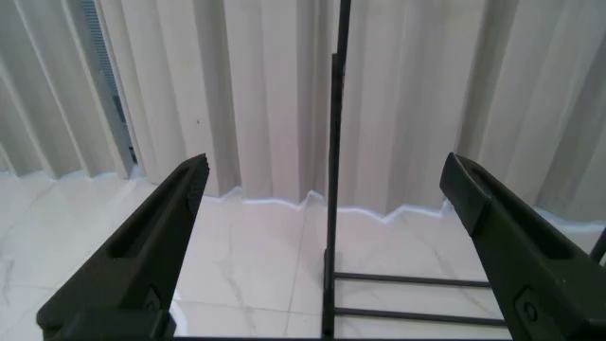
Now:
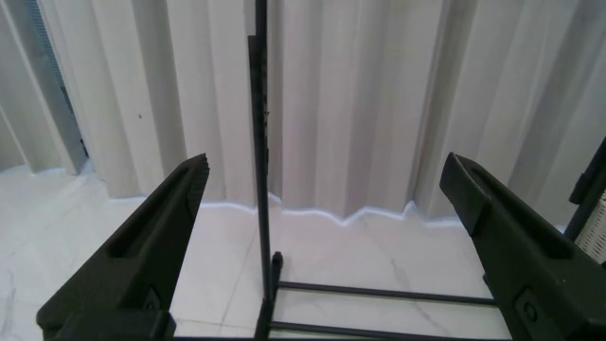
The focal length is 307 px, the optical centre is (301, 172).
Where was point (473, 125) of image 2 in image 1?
[509, 124]
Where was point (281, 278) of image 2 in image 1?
[336, 270]
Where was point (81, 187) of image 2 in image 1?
[133, 190]
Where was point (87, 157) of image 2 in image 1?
[135, 163]
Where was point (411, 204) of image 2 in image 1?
[447, 202]
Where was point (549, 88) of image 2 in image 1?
[584, 88]
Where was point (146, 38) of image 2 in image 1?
[204, 51]
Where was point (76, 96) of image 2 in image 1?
[134, 105]
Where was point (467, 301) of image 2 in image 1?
hidden
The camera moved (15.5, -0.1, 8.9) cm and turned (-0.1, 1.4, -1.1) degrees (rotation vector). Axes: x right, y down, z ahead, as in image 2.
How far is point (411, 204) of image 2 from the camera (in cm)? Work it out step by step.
Match in image 1: (447, 202)
Lens distortion: small
With the camera's turn undone = (447, 202) rotated by (0.1, -1.4, 1.1) degrees = (437, 204)
Parallax in x = 437 − 411 = 26 px
Pixels from centre = 437 − 301 = 136 px
Depth = (focal length × move right − pixels from centre × move ahead) ÷ parallax = (307 × 15.5 − 136 × 8.9) ÷ 26 = (4758.5 − 1210.4) ÷ 26 = 3548.1 ÷ 26 = 136.5 cm
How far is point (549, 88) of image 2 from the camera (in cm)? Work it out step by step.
Match in image 1: (584, 88)
Lens distortion: small
With the camera's turn undone = (584, 88) rotated by (0.1, -1.4, 1.1) degrees = (572, 95)
Parallax in x = 572 − 549 = 23 px
Pixels from centre = 572 − 301 = 271 px
Depth = (focal length × move right − pixels from centre × move ahead) ÷ parallax = (307 × 15.5 − 271 × 8.9) ÷ 23 = (4758.5 − 2411.9) ÷ 23 = 2346.6 ÷ 23 = 102.0 cm
